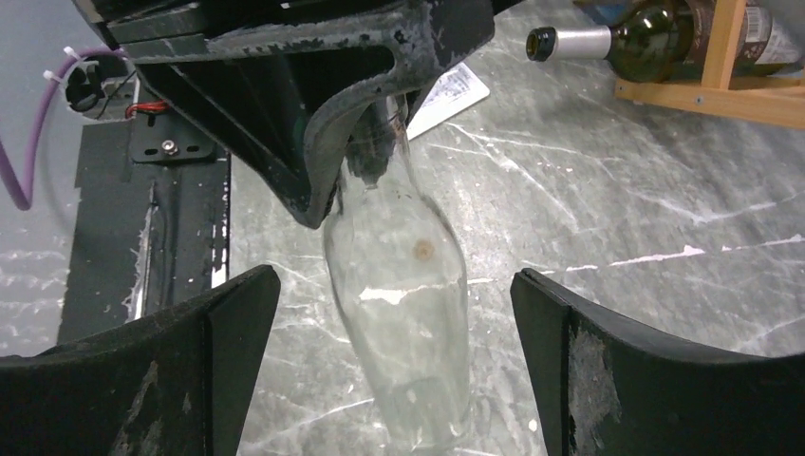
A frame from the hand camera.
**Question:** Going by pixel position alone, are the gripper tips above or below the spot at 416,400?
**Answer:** Above

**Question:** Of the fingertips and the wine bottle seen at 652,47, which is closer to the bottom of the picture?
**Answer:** The fingertips

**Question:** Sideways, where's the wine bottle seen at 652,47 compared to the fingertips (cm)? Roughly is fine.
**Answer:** Right: 22 cm

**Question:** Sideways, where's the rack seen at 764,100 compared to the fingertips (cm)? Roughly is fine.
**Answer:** Right: 26 cm

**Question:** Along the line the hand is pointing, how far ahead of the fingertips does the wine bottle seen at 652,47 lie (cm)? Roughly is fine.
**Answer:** Approx. 28 cm

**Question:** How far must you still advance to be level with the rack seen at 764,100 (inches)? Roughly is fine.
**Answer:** Approx. 7 in

